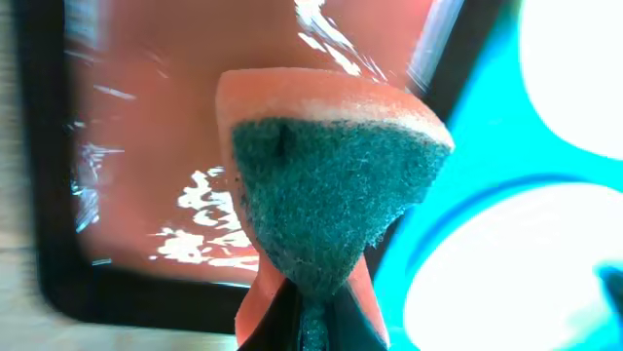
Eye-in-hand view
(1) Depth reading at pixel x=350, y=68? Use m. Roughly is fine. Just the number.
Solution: 0.17
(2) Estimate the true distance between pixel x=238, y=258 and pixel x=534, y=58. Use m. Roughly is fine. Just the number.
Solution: 0.22
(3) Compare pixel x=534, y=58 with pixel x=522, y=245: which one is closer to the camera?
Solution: pixel x=534, y=58
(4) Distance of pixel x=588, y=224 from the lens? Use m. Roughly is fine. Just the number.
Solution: 0.24
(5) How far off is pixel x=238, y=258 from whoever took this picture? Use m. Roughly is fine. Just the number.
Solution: 0.22
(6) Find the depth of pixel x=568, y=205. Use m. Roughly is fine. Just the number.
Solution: 0.23
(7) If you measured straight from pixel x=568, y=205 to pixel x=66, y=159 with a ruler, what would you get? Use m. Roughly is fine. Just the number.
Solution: 0.32
